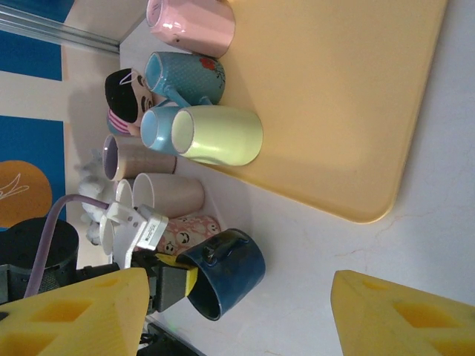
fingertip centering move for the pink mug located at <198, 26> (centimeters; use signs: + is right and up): (-5.8, +8.0)
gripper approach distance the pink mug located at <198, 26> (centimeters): 38.7
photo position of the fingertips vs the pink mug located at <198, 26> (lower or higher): lower
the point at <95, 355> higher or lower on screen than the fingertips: lower
